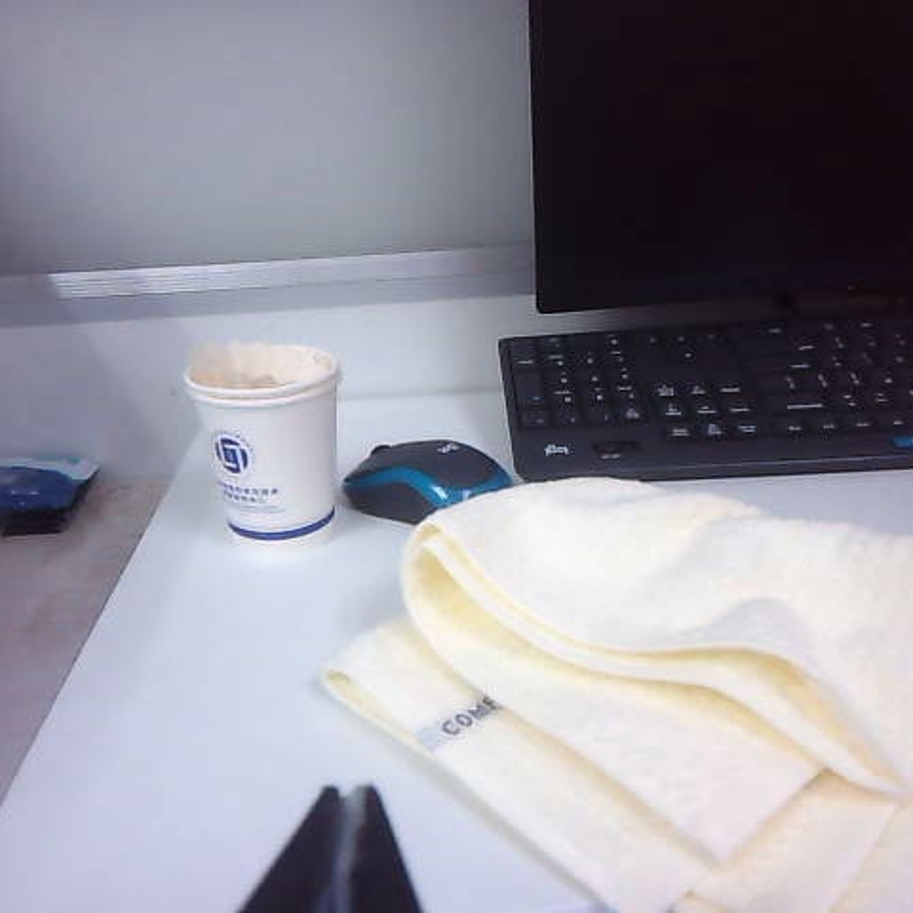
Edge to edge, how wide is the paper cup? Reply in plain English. I'd put it at 5.9 cm.
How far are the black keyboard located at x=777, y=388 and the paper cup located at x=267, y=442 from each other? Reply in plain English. Approximately 31.9 cm.
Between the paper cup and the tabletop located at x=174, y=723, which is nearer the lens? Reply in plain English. The tabletop is the nearer one.
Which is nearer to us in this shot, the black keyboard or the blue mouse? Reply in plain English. That would be the blue mouse.
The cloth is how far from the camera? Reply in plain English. The cloth sits about 28.7 cm away.
